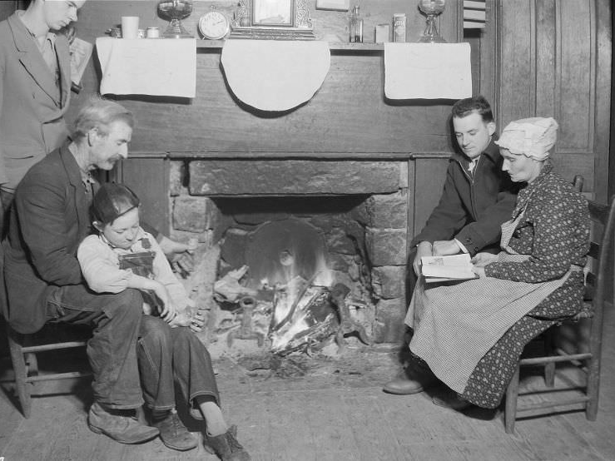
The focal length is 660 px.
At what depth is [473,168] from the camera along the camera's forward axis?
134 inches

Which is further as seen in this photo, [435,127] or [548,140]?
[435,127]

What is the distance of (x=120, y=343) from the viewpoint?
269 centimetres

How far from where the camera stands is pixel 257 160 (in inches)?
138

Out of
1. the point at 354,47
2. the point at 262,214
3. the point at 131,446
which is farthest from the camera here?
the point at 262,214

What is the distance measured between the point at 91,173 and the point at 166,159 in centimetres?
40

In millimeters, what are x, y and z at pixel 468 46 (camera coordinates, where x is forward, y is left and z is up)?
(3397, -829, 947)

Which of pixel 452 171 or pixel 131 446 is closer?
pixel 131 446

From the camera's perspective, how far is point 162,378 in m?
2.73

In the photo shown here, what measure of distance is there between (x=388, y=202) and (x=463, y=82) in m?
0.75

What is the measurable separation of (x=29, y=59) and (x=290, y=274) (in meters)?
1.96

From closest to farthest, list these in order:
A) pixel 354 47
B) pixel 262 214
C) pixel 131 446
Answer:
pixel 131 446 → pixel 354 47 → pixel 262 214

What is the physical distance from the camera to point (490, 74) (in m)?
3.84

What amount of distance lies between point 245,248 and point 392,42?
1.56m

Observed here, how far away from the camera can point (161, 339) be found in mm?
2722

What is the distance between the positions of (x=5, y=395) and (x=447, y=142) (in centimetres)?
261

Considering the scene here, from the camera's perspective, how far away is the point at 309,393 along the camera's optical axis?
331cm

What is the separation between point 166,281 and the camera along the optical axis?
3.02 meters

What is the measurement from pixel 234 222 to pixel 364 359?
117cm

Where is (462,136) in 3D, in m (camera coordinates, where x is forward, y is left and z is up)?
(3.38, -0.79, 0.48)

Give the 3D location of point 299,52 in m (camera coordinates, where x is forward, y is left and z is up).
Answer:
(3.30, 0.04, 0.90)

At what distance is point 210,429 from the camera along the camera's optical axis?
2.71m

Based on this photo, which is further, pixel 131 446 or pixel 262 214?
pixel 262 214
